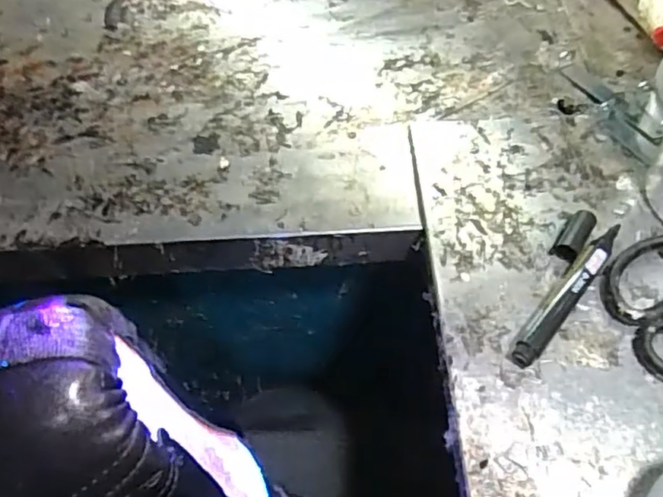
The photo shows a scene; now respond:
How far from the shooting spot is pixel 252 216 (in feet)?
1.433

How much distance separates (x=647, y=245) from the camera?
0.392 meters

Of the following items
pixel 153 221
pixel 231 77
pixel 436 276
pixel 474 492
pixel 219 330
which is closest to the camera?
pixel 474 492

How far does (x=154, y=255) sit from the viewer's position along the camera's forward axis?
44.1 centimetres

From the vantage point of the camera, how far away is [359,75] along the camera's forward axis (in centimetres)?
51.8

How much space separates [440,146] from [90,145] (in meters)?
0.266

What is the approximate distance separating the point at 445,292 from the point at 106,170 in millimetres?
265

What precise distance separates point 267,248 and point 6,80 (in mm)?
273

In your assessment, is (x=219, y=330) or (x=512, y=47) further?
(x=219, y=330)

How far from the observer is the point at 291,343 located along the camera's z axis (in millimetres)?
640

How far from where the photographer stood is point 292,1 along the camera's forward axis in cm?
58.5

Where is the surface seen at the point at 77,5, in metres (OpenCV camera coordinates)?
(-0.228, -0.218, 0.591)

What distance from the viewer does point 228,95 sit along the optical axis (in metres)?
0.508

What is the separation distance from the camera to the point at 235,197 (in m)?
0.447

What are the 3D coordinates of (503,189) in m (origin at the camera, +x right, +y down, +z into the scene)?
(0.126, -0.042, 0.434)

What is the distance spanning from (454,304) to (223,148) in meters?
0.216

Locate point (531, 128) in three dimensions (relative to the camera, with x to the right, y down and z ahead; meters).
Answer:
(0.157, -0.092, 0.468)

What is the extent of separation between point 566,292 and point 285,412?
334 millimetres

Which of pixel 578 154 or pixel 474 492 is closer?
pixel 474 492

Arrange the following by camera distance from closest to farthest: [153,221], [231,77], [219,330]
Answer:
[153,221] < [231,77] < [219,330]

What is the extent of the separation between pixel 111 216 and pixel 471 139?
270 mm

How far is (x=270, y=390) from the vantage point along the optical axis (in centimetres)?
65.0
